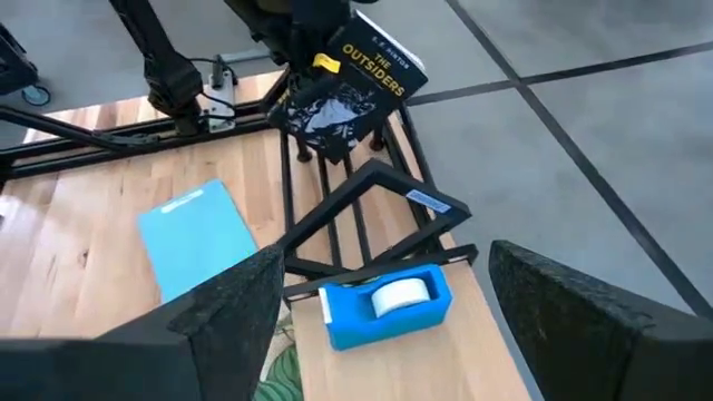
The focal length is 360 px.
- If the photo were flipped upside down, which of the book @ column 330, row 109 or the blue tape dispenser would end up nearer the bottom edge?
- the book
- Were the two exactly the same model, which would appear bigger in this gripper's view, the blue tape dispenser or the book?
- the blue tape dispenser
